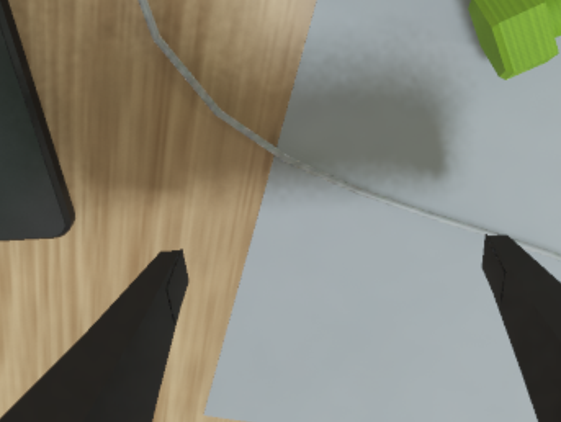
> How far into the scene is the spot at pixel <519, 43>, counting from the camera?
15.6cm
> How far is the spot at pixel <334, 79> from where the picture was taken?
19.8cm
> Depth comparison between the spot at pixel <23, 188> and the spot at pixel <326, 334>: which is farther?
The spot at pixel <326, 334>
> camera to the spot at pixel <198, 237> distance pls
24.4cm
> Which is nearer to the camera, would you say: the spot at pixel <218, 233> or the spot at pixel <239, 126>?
The spot at pixel <239, 126>
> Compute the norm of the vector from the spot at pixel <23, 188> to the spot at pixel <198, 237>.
7.3cm
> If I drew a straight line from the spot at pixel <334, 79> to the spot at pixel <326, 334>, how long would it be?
13.6cm
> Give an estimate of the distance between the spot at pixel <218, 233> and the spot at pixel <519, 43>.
14.8cm
